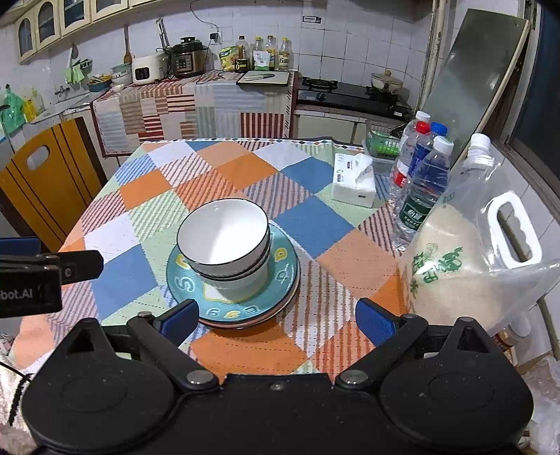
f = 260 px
larger camera distance the surface at x=89, y=292 or the surface at x=253, y=44: the surface at x=253, y=44
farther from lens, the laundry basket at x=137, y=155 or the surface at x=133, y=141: not in frame
the surface at x=230, y=432 z-depth: 4.0 cm
pixel of the tissue box: x=354, y=180
depth to the checked tablecloth at x=168, y=196: 57.0 cm
